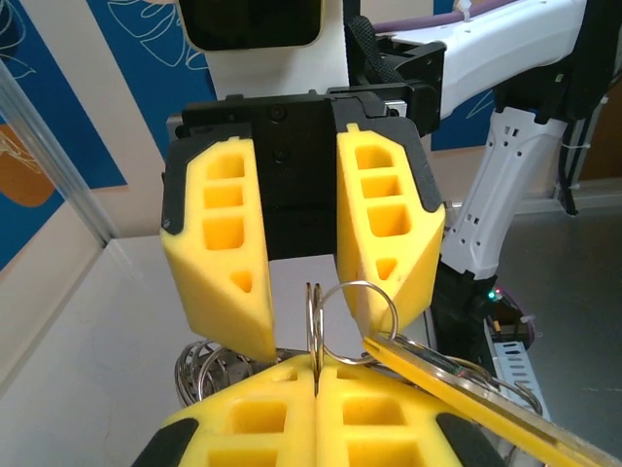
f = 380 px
Which would the camera see as farther away: the spot at pixel 432,70 or the spot at pixel 604,22?
The spot at pixel 604,22
If I'm looking through this camera, how far away is the spot at pixel 141,320? Measure in mm.
711 mm
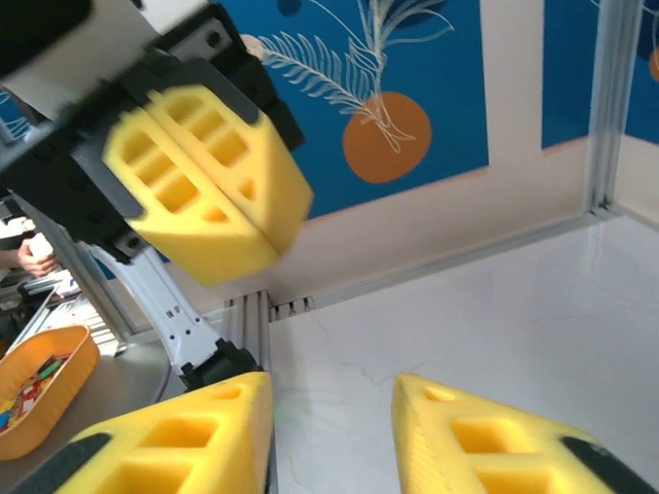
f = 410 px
Which would the camera see as farther away: the spot at pixel 401,338 or the spot at pixel 381,215?
The spot at pixel 381,215
If I'm looking through this camera, how far away is the spot at pixel 131,366? Measure in mm.
731 mm
